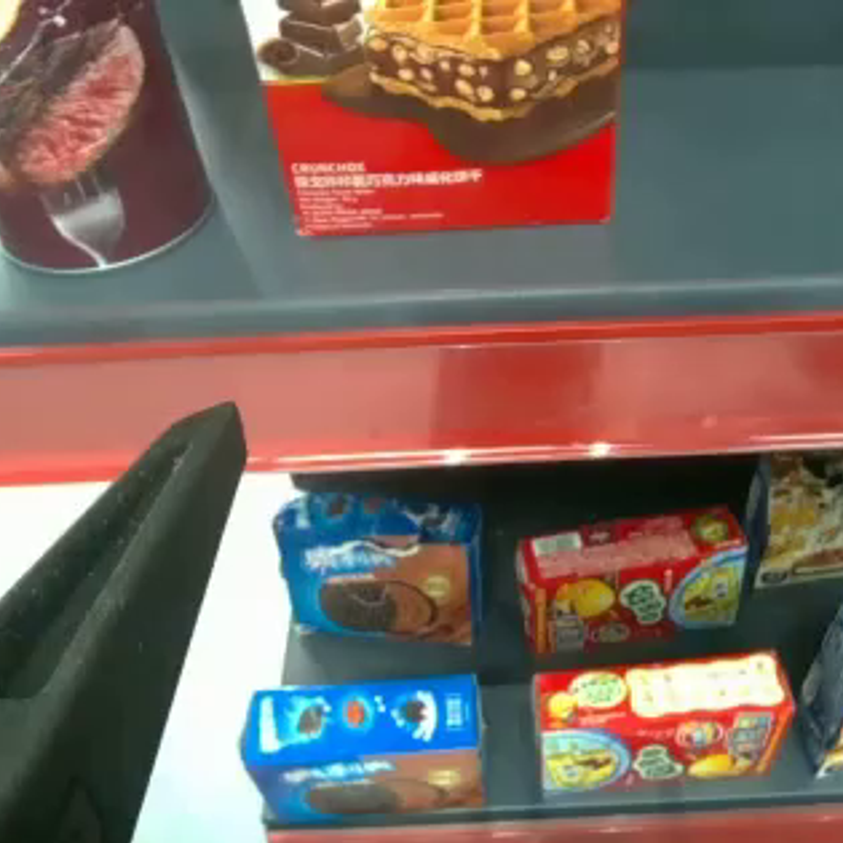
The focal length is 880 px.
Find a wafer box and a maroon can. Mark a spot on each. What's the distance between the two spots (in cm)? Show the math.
Wafer box: pixel (445, 97), depth ≈ 21.7 cm
Maroon can: pixel (41, 70), depth ≈ 19.9 cm
Offset across the image ≈ 9.1 cm
Depth offset = 21.7 - 19.9 = 1.8 cm
Distance = sqrt(offset across the image^2 + depth offset^2) = sqrt(9.1^2 + 1.8^2) = 9.3 cm
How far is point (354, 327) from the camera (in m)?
0.228
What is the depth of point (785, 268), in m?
0.233
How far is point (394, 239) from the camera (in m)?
0.242
